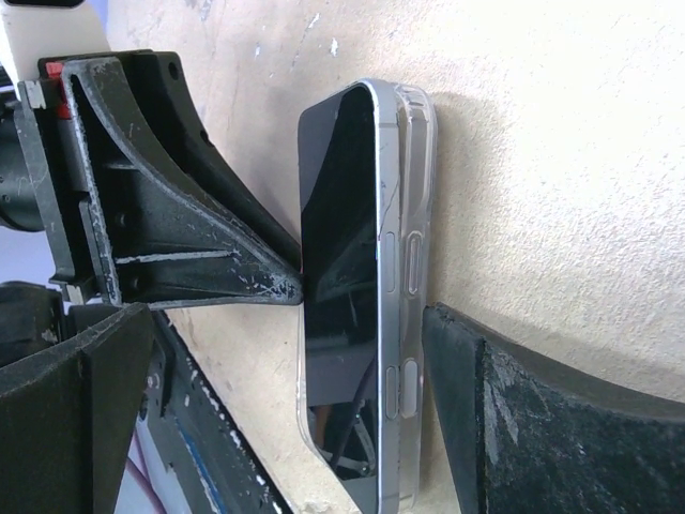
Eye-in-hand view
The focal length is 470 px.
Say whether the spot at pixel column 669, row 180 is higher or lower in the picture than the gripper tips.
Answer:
higher
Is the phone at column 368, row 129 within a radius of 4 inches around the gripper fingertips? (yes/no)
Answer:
yes
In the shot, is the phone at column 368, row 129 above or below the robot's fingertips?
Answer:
above
